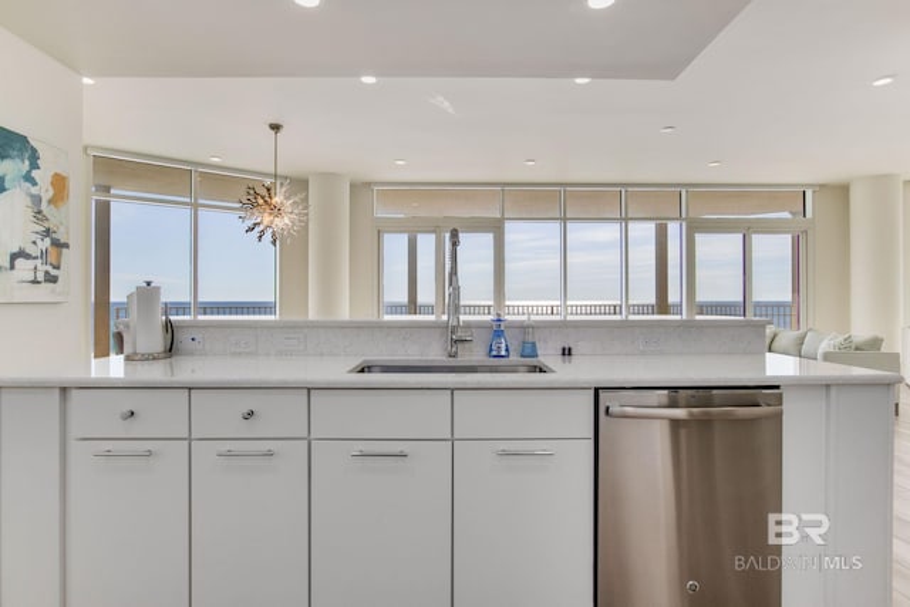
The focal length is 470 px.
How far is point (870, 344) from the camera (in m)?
4.488
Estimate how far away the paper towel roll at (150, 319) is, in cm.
204.5
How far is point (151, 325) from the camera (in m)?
2.094
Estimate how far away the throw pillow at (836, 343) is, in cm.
449.4
